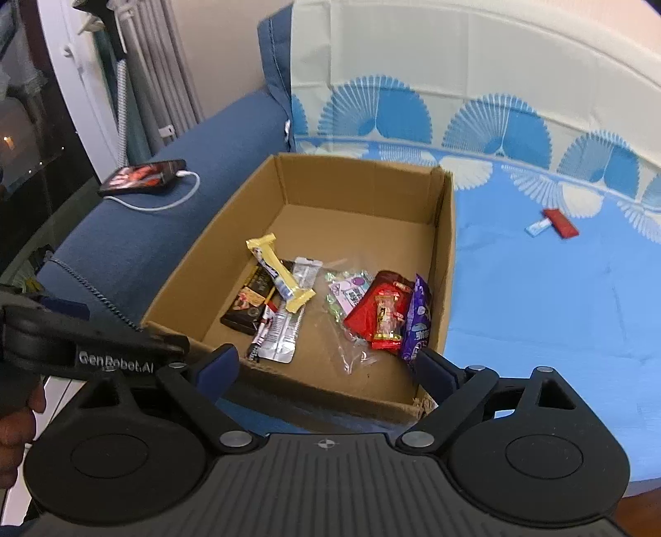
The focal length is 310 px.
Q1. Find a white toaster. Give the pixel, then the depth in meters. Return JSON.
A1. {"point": null, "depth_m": null}

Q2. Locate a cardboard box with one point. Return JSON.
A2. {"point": [444, 264]}

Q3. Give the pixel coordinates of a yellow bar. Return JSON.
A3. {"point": [281, 277]}

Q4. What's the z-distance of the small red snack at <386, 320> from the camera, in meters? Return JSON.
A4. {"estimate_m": 0.335}

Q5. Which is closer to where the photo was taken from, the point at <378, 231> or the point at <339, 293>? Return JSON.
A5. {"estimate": "point at <339, 293>"}

